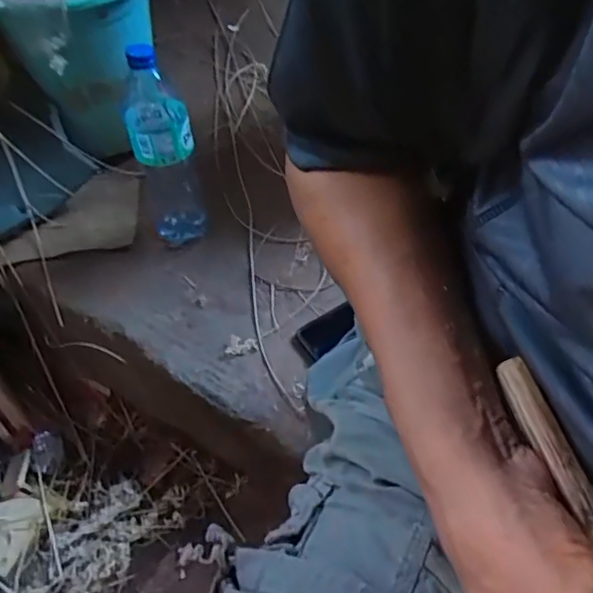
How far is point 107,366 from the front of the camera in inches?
30.25

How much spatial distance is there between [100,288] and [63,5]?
0.360 meters

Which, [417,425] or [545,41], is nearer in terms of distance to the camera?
[545,41]

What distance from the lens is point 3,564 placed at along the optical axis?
0.746 metres

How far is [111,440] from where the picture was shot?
85.5cm

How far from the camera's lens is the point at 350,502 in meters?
0.333

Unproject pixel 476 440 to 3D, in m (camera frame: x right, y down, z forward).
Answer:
(0.075, 0.060, 0.247)

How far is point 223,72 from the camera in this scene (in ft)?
3.757

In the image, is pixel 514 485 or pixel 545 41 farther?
pixel 514 485

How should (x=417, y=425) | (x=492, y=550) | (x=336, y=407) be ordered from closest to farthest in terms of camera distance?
(x=492, y=550), (x=417, y=425), (x=336, y=407)

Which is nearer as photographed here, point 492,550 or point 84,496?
point 492,550

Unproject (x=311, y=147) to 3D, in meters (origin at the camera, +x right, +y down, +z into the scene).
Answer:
(0.008, -0.079, 0.316)

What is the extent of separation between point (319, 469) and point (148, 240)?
0.555m

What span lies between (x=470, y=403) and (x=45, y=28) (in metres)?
0.740

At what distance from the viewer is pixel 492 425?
261 mm

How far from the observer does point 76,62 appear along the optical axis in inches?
30.81

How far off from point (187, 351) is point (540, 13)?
0.612 m

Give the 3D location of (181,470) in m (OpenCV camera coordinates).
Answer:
(-0.154, 0.234, 0.798)

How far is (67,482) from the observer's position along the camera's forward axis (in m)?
0.826

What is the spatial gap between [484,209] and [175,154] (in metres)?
0.534

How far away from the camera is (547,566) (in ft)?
0.696

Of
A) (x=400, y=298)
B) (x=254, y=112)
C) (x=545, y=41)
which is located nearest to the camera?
(x=545, y=41)

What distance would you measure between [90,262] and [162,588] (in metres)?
0.433
